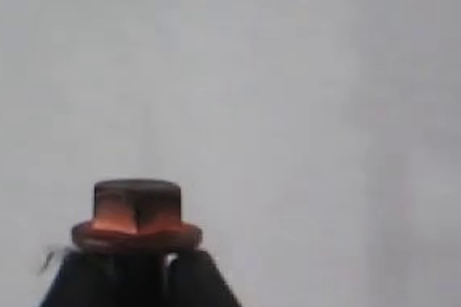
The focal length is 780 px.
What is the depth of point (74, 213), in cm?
20.7
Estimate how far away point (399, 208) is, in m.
0.17
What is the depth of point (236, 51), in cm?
18.5
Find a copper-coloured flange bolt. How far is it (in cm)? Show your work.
Position in the image: (138, 211)
Edges: (136, 179), (136, 251)
Apparent span = 251 - 179 = 72 px
Actual span ≈ 1.0 cm
Depth = focal length · actual span / apparent span = 780 · 1.0 / 72 = 10.8 cm
